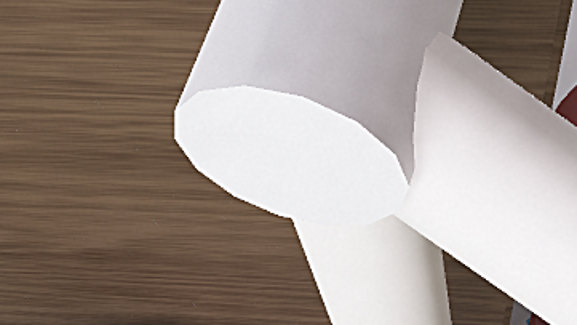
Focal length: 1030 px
point <432, 252> range from camera: 33.7 centimeters.
point <333, 96> range from camera: 23.1 centimeters.
point <346, 4> range from camera: 24.3 centimeters.
point <366, 276> range from camera: 32.3 centimeters.
point <135, 216> range from camera: 52.0 centimeters.
point <107, 124> range from camera: 45.0 centimeters.
point <438, 204> camera range: 25.2 centimeters.
